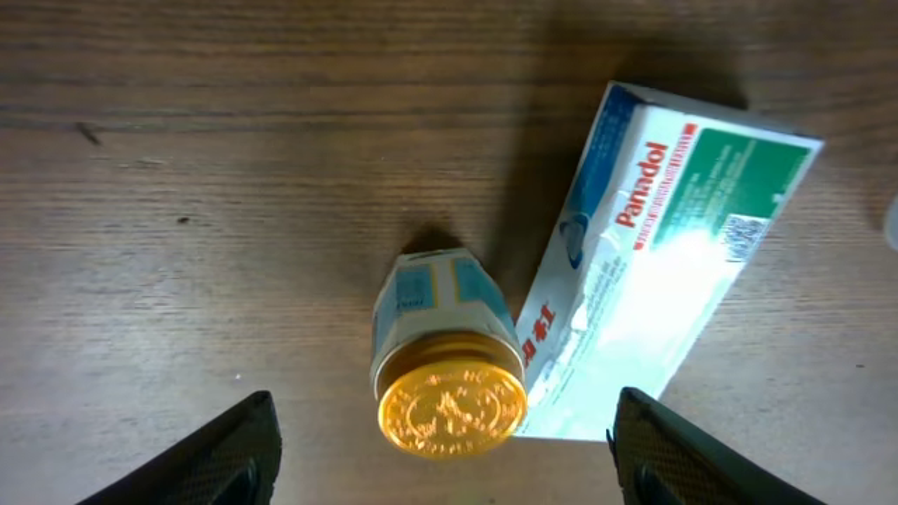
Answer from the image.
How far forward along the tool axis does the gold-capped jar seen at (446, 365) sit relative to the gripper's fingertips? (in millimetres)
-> 6 mm
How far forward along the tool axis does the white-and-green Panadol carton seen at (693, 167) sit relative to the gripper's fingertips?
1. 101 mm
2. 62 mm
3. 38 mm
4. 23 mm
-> 3
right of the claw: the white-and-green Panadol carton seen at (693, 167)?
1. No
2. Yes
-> 2
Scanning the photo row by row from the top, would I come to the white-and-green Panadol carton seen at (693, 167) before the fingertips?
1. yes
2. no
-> 1
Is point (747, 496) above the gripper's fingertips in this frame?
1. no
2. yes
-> 1
